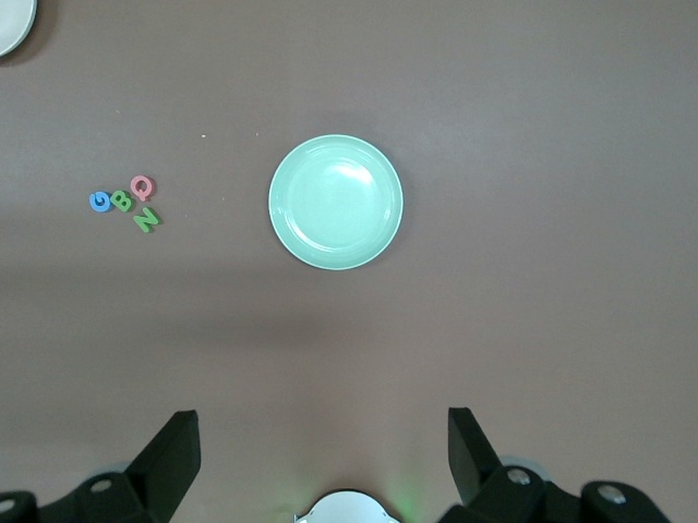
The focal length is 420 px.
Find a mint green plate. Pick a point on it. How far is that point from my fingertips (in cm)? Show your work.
Where the fingertips would meet: pixel (323, 416), depth: about 16.4 cm
Mint green plate: pixel (335, 191), depth: about 64.2 cm
Forward = object depth - fingertip depth = 64.2 - 16.4 = 47.8 cm
Right of the fingertips: about -1.4 cm
Down from the fingertips: about -16.9 cm
Distance = sqrt(forward^2 + right^2 + down^2) = sqrt(47.8^2 + (-1.4)^2 + (-16.9)^2) = 50.7 cm
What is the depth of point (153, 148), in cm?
64.0
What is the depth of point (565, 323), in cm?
66.4
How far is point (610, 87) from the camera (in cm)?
60.6
